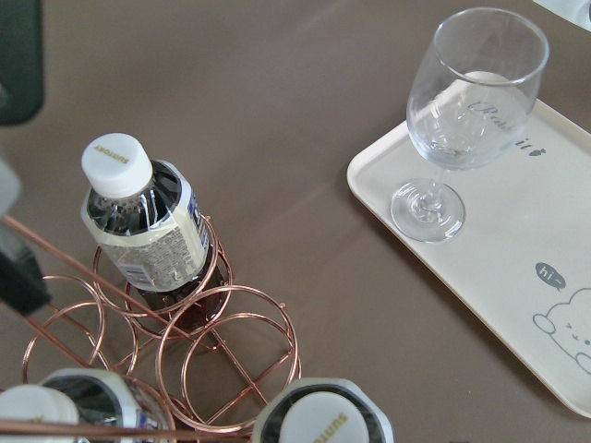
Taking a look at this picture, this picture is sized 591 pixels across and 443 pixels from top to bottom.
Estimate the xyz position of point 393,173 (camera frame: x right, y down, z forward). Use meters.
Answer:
(0.100, -0.047, 0.437)

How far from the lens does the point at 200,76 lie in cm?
52.8

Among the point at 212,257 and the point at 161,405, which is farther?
the point at 212,257

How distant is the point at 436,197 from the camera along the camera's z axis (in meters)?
0.410

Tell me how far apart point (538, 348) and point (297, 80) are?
1.223 ft

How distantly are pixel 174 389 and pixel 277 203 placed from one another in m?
0.195

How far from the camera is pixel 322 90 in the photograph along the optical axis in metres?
0.500

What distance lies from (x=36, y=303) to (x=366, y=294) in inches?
12.63

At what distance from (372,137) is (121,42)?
365 mm

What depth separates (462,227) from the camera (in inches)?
15.91

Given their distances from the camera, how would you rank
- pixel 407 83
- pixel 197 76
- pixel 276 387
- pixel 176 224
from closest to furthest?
pixel 176 224 → pixel 276 387 → pixel 407 83 → pixel 197 76

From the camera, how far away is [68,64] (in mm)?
560

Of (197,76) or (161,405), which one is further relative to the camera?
(197,76)

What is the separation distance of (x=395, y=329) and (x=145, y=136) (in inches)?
13.61

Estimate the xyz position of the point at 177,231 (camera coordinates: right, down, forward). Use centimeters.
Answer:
(-6.8, 0.6, 24.4)

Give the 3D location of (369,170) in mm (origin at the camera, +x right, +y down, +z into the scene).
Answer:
(76, -52, 442)

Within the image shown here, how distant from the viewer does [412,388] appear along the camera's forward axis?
345mm

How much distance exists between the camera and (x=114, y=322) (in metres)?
0.392

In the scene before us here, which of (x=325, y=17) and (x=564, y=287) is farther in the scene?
(x=325, y=17)

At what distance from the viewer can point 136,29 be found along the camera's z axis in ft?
1.900

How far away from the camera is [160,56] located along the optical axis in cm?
55.1

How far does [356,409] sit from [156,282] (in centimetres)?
15.9

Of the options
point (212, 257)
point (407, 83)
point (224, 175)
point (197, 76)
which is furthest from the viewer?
point (197, 76)
